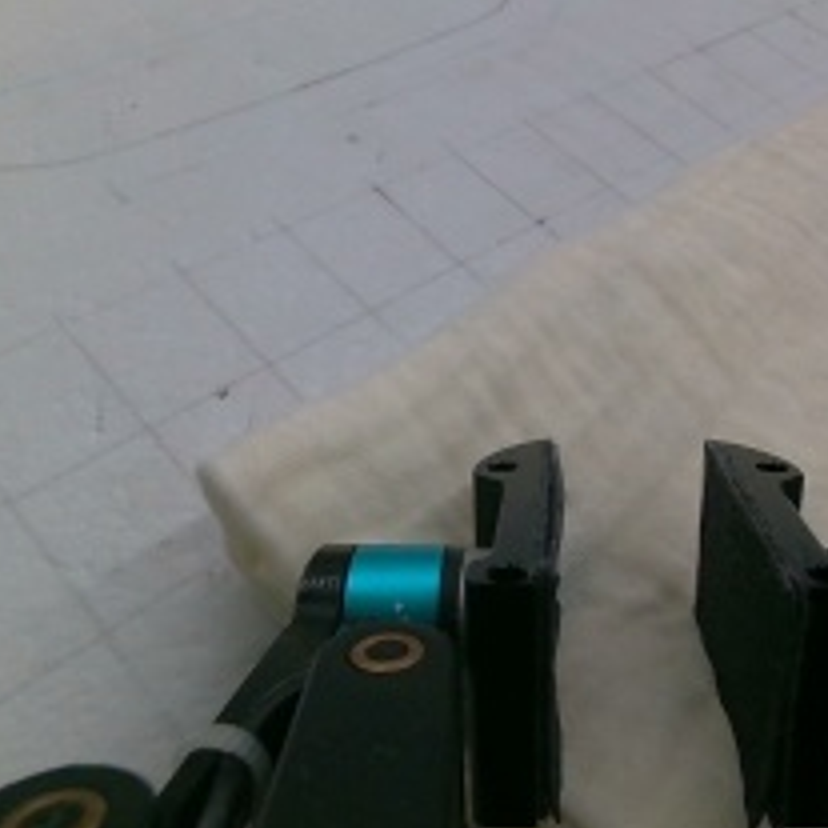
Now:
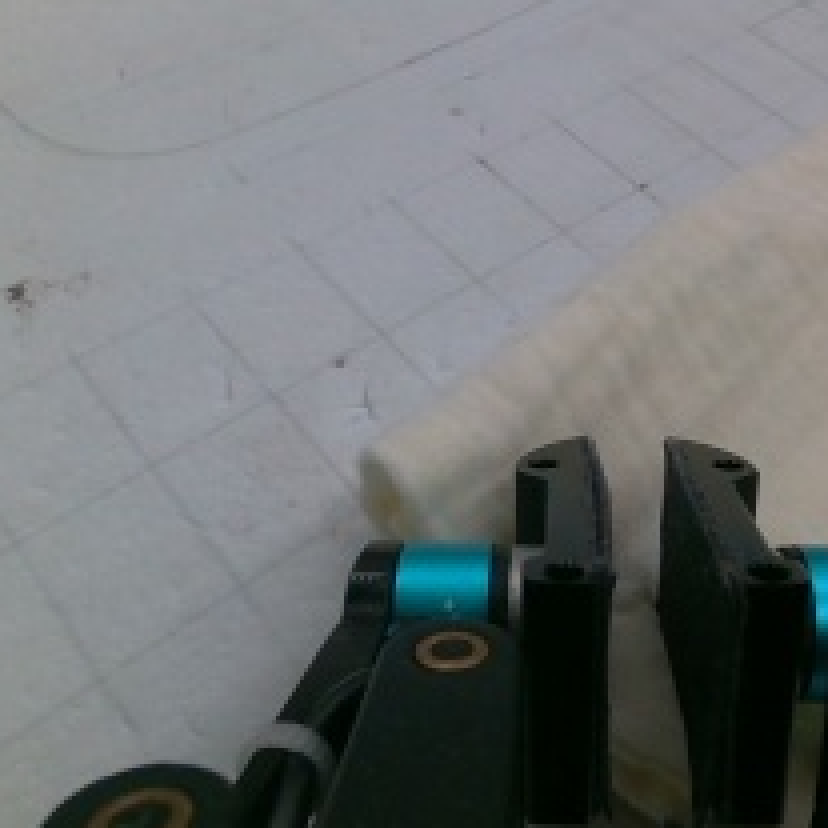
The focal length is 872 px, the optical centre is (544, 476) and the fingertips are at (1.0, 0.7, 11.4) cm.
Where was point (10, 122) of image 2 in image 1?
out of view
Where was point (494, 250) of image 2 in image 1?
[388, 280]
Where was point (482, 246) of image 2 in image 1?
[376, 275]
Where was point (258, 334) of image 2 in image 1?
[134, 361]
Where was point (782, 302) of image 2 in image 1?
[653, 322]
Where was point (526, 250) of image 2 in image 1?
[421, 281]
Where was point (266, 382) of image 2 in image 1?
[141, 413]
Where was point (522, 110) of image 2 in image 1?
[421, 139]
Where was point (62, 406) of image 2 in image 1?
out of view
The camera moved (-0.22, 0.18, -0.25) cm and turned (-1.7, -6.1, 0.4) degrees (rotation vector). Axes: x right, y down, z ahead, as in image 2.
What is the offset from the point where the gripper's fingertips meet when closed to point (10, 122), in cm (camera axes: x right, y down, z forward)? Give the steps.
Match in image 1: out of view, so can't triangulate
Depth ≈ 15.9 cm
Right of the camera ≈ -9.9 cm
Down from the camera ≈ -6.5 cm
Offset = (right, down, depth) − fingertips = (-9.9, -6.5, 15.9) − (1.0, 0.7, 11.4) = (-10.9, -7.2, 4.5) cm
If I closed now, would that point be between the fingertips? no
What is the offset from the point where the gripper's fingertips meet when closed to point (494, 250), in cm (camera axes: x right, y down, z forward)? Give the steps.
Match in image 1: (388, 280)
Lens distortion: small
With the camera's turn undone = (388, 280) rotated by (1.7, 6.1, -0.4) degrees = (480, 256)
Disparity in x = 480 − 494 = -14 px
Pixels from centre = 480 − 544 = -64 px
Depth = (focal length × move right − pixels from centre × move ahead) / disparity = (872 × (-0.22) − (-64) × (-0.25)) / (-14) = (-191.84 − 16) / (-14) = -207.84 / (-14) = 14.8 cm
Right of the camera = (x − centre x) × depth / focal length = (494 − 544) × 14.8 / 872 = -0.8 cm
Down from the camera = (y − centre y) × depth / focal length = (250 − 476) × 14.8 / 872 = -3.8 cm
Offset = (right, down, depth) − fingertips = (-0.8, -3.8, 14.8) − (1.0, 0.7, 11.4) = (-1.8, -4.5, 3.4) cm
If I closed now, would that point be between the fingertips? no
